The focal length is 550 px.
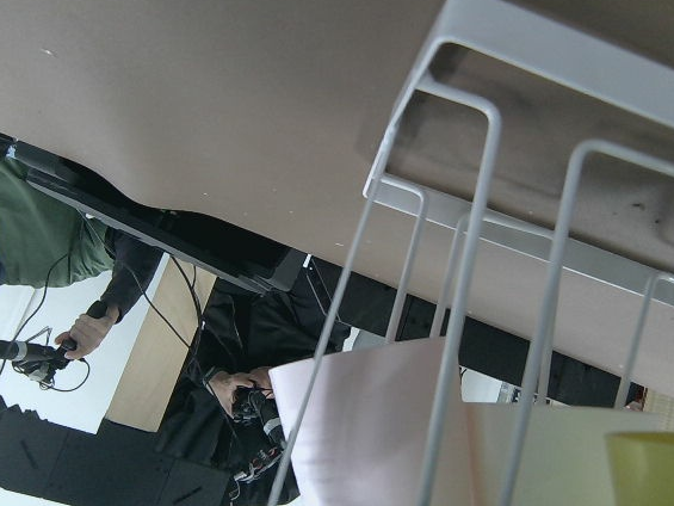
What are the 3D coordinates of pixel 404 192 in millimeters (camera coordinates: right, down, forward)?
(32, -28, 259)

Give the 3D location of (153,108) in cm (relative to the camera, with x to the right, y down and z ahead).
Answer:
(-9.1, -7.2, 28.0)

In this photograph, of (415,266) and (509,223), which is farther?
(415,266)

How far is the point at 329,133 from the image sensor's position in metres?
0.238

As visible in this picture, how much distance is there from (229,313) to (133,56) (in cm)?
124.2

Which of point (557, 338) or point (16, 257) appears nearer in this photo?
point (557, 338)

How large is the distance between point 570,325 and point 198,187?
0.987 ft

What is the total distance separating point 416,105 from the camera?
193 millimetres

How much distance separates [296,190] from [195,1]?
0.525 ft

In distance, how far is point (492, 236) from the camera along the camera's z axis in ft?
0.863

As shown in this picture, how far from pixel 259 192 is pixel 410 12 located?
0.227 meters

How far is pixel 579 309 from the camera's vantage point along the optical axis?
0.377 meters

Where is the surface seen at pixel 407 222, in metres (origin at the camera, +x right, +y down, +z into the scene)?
(0.041, -0.018, 0.320)

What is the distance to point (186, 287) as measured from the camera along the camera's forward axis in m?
1.043

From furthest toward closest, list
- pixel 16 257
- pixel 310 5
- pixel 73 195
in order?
pixel 16 257 > pixel 73 195 > pixel 310 5

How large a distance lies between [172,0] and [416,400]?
0.154m

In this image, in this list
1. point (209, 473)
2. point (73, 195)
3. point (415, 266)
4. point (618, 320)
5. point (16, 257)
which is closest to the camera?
point (618, 320)

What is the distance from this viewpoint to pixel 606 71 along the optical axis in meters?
0.130

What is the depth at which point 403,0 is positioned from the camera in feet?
0.474

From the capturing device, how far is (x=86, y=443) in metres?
0.976

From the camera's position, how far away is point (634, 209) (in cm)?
21.1

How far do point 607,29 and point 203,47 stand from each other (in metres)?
0.136

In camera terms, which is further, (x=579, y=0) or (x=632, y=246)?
(x=632, y=246)
